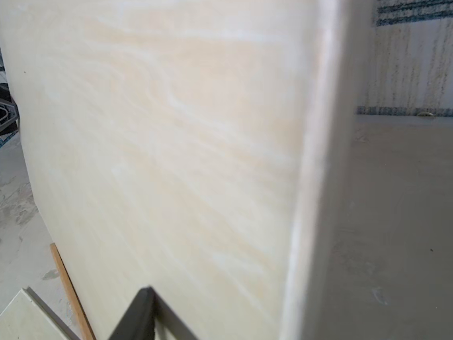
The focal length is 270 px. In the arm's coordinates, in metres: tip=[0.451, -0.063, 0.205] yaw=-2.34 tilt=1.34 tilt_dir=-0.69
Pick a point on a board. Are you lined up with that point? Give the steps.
Board: pixel (182, 30)
Where the gripper would land, going straight down: (210, 304)
Offset right in the image: about 0.021 m (as if seen from straight overhead; perspective puts the point's pixel left of the landing spot)
Offset up in the image: about 0.015 m
Image right, in the arm's axes = (cos(yaw), sin(yaw)) = (cos(-2.34), sin(-2.34)) = (-0.696, -0.718)
Image up, in the arm's axes = (-sin(yaw), cos(yaw)) = (0.718, -0.696)
Move = offset right * image right + offset up * image up = 0.021 * (-0.696, -0.718) + 0.015 * (0.718, -0.696) = (-0.004, -0.026) m
New position = tip + move = (0.451, -0.063) + (-0.004, -0.026) = (0.447, -0.089) m
Distance to move = sqrt((-0.004)^2 + (-0.026)^2) = 0.026 m
Lined up (within 0.02 m)? 0.026 >= 0.02, so no
